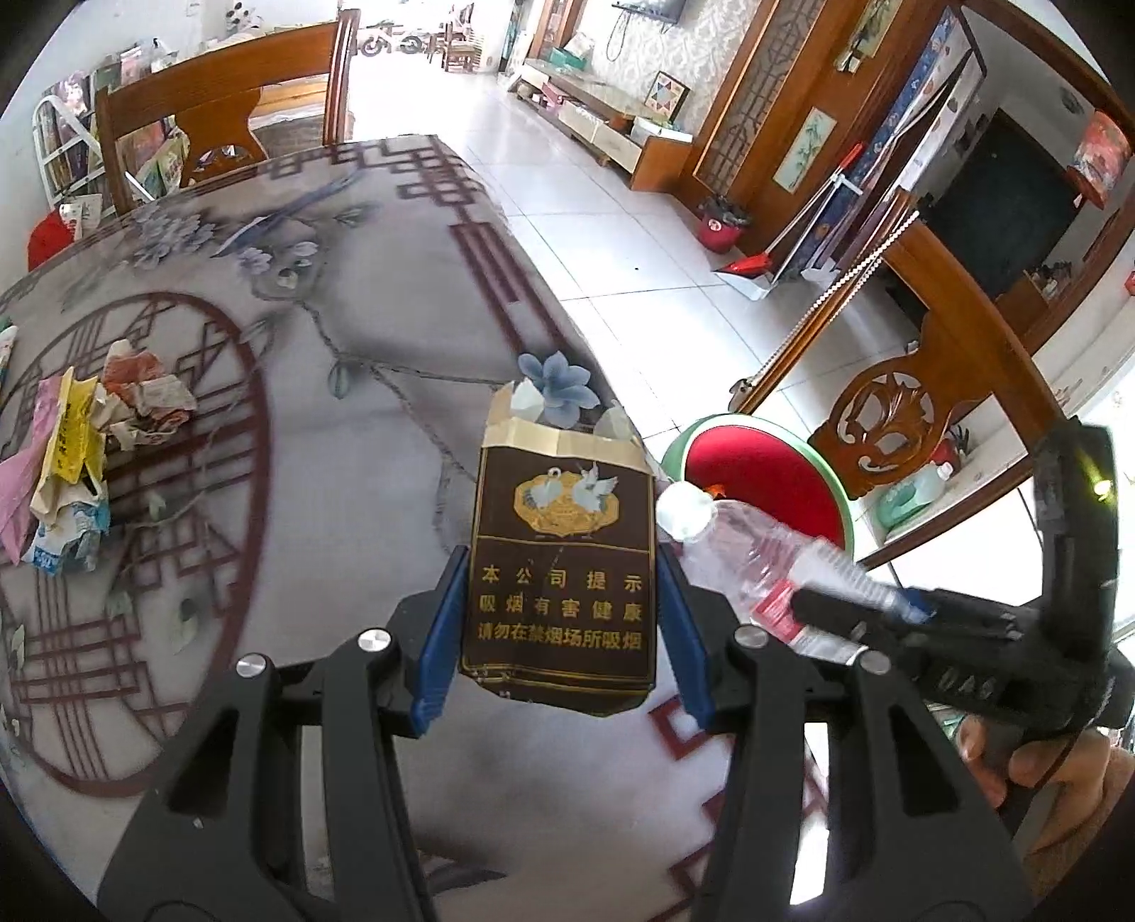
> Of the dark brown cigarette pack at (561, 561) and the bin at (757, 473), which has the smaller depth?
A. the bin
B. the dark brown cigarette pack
B. the dark brown cigarette pack
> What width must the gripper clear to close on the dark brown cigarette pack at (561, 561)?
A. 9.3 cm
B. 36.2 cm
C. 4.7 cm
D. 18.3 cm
C. 4.7 cm
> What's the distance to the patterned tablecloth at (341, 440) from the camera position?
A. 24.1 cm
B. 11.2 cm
A. 24.1 cm
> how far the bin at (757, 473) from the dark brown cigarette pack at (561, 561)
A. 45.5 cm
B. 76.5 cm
A. 45.5 cm
